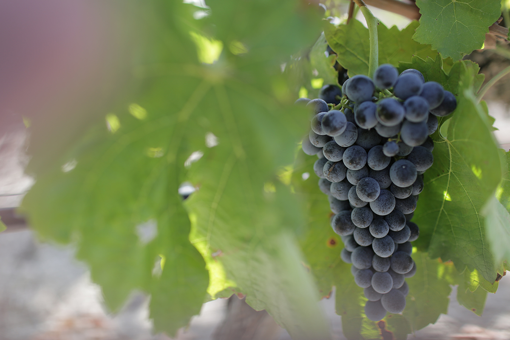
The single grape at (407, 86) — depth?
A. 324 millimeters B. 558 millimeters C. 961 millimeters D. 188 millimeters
D

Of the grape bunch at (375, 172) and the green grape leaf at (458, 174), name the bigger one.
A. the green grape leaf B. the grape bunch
B

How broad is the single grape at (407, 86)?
16 millimeters

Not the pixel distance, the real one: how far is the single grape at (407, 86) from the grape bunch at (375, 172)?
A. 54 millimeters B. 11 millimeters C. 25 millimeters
A

